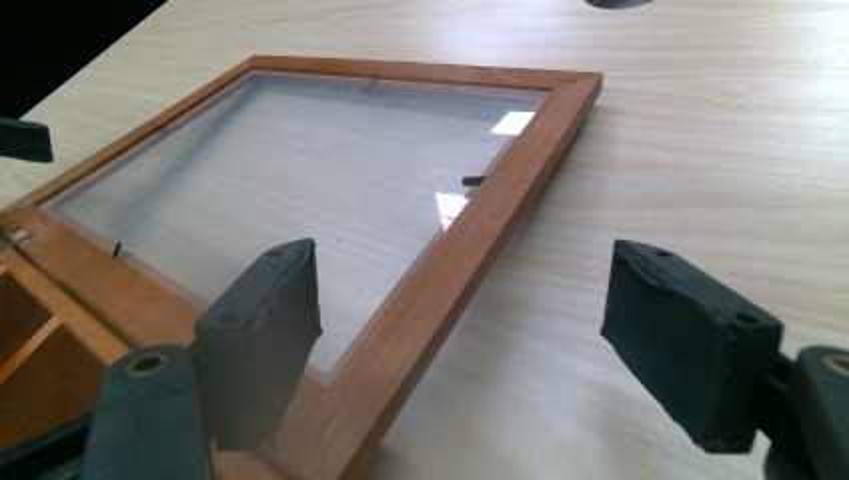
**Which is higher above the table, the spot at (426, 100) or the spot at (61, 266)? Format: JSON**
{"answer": "spot at (61, 266)"}

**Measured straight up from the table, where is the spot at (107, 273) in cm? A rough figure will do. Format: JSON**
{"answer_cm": 5}

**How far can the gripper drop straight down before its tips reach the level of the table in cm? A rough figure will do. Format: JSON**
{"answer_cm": 6}

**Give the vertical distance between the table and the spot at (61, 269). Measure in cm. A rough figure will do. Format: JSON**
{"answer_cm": 5}

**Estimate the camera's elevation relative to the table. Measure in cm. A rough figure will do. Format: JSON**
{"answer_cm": 15}

